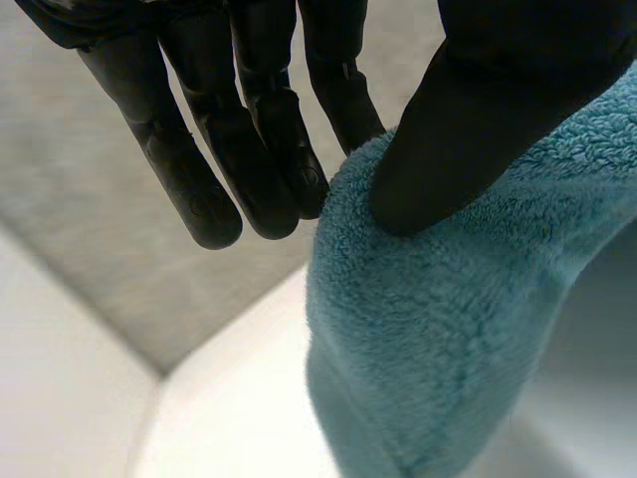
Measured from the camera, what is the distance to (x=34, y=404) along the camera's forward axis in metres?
0.40

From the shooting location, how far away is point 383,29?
0.59 meters

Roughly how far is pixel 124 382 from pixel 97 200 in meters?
0.26

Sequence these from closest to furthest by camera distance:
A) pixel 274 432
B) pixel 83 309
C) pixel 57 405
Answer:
1. pixel 274 432
2. pixel 57 405
3. pixel 83 309

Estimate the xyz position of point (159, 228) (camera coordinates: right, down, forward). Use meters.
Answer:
(-0.240, -0.021, 0.586)

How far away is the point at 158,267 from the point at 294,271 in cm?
20.9

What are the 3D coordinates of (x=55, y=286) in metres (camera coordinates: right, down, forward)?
(-0.383, 0.064, 0.561)

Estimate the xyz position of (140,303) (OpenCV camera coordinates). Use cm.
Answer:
(-27.7, 9.4, 60.3)

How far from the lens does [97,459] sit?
0.42 m

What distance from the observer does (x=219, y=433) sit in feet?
1.24

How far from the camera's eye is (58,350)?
1.569ft

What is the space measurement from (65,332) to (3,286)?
9.0 centimetres

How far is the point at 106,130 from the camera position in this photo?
54.4 cm

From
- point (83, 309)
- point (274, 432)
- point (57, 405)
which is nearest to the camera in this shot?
point (274, 432)

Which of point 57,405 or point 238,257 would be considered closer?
point 57,405

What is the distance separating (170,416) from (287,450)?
0.26 meters

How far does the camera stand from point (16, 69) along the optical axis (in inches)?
20.04

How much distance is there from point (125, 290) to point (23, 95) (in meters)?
0.30

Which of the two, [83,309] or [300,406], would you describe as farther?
[83,309]

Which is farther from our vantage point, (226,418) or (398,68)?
(398,68)

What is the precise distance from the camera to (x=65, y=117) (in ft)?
1.74

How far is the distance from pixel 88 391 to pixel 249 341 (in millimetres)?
201

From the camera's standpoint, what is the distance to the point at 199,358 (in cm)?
59.1
